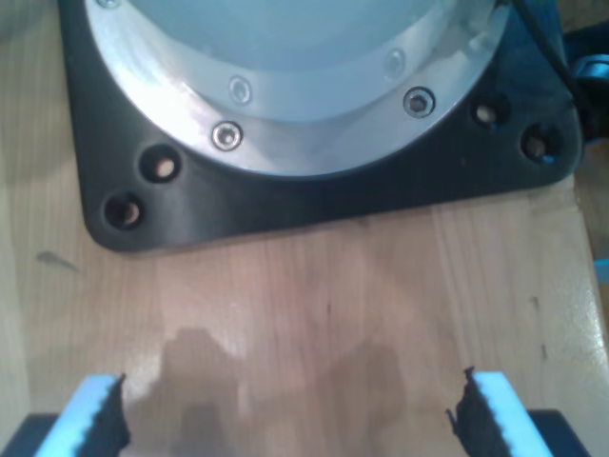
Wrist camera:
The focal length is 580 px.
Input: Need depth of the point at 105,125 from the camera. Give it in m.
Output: roughly 0.175m
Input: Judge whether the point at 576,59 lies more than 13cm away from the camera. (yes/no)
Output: yes
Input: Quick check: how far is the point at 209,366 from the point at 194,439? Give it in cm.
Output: roughly 2.2cm
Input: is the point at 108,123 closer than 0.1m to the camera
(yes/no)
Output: no
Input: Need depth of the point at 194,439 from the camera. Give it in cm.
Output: roughly 17.2cm
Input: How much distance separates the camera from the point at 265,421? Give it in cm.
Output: roughly 17.1cm
